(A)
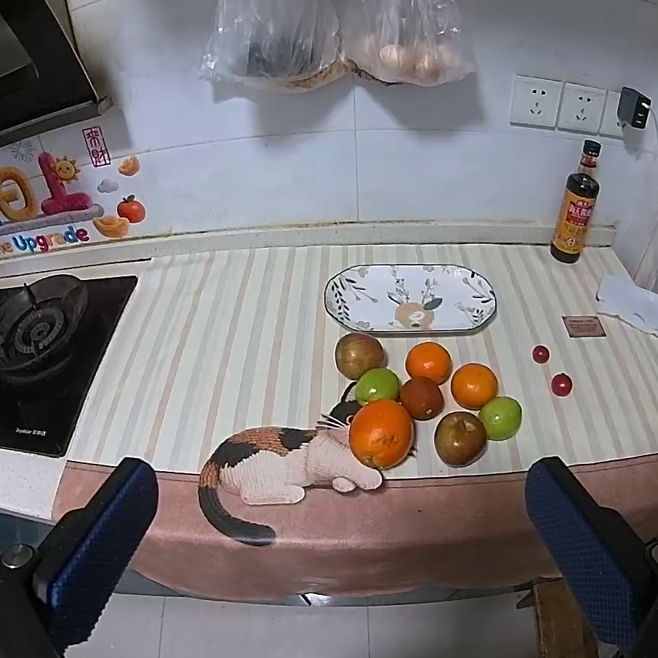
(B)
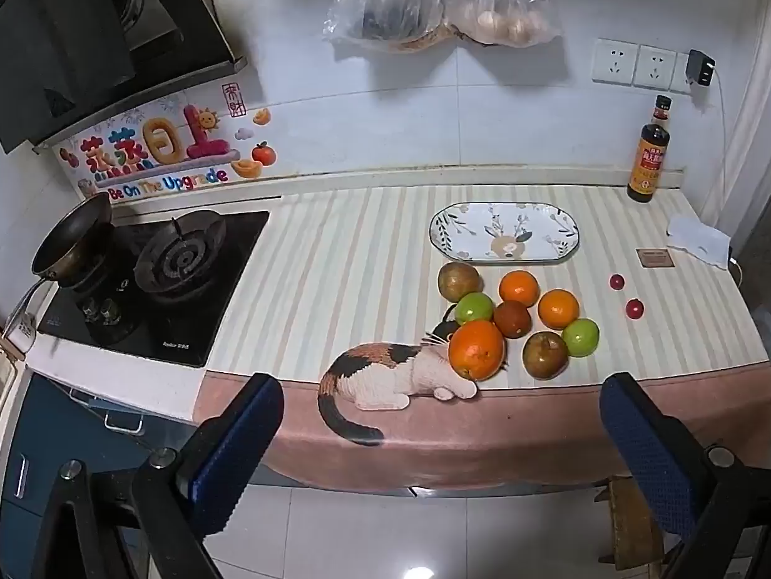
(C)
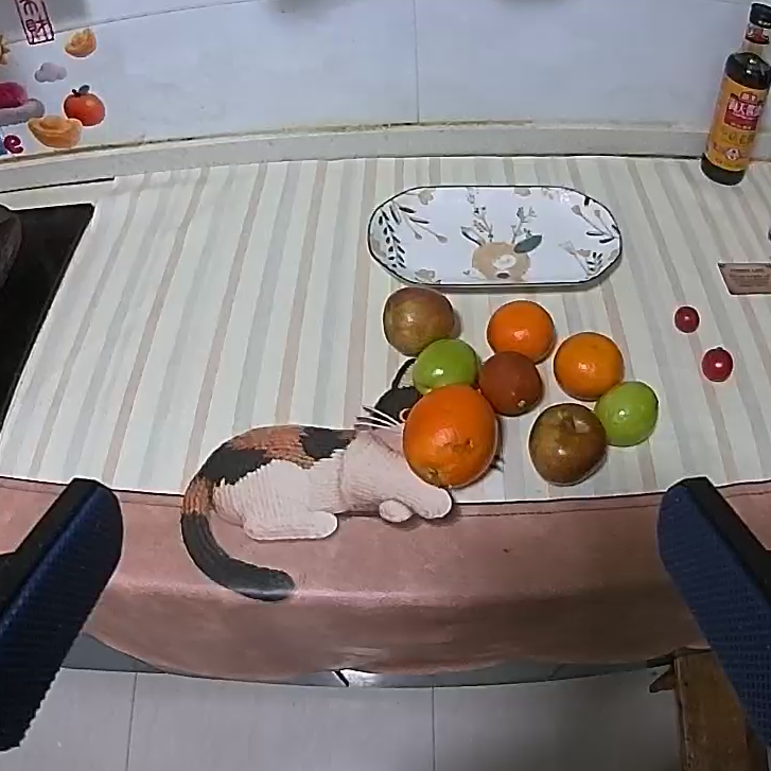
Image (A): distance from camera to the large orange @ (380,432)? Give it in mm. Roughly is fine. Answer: 484 mm
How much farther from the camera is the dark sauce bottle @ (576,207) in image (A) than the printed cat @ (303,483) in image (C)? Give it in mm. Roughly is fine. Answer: 162 mm
